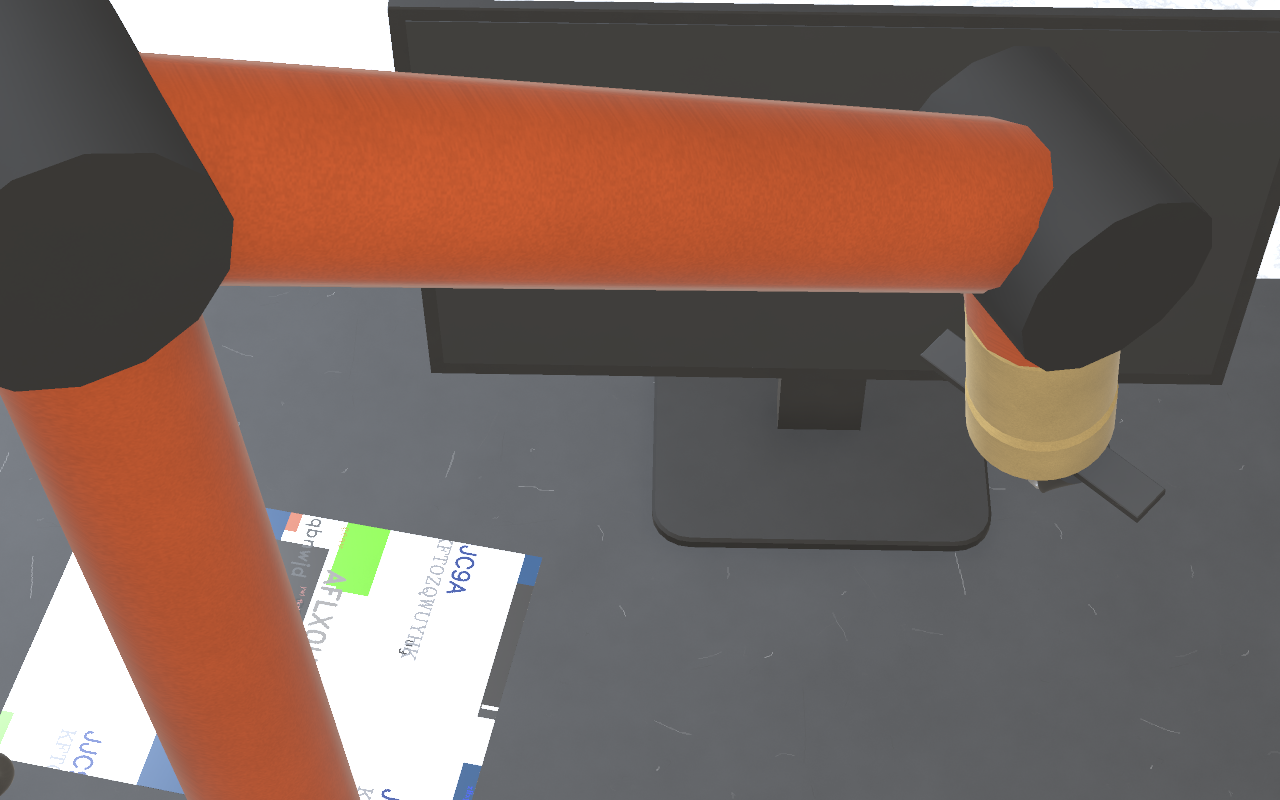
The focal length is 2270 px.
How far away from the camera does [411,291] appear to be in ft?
5.241

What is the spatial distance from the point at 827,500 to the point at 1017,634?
0.150 m

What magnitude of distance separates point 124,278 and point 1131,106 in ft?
2.465

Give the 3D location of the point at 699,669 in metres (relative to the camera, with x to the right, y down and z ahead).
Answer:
(0.037, 0.167, 1.408)

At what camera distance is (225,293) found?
5.239 ft

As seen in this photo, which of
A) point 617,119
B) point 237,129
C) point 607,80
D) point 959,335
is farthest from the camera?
point 959,335

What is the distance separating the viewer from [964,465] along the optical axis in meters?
1.491

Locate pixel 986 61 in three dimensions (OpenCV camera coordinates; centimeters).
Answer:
(13.8, -13.5, 90.6)

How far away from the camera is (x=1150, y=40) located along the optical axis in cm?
121.5

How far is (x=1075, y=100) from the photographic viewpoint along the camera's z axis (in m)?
0.896

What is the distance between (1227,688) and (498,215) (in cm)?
82.6

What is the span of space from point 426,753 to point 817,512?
0.977ft

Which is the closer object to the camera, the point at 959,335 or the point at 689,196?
the point at 689,196

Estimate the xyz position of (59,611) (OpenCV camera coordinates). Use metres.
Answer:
(-0.367, 0.134, 1.435)

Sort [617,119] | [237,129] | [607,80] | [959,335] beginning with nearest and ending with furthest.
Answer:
[237,129] → [617,119] → [607,80] → [959,335]

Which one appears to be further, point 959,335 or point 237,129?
point 959,335

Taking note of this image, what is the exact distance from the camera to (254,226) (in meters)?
0.672

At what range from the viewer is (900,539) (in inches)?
57.29

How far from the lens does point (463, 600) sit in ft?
4.721

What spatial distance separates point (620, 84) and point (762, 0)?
5.005 ft

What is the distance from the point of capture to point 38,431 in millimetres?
714

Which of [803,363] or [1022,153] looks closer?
[1022,153]

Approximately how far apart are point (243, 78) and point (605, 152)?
127mm
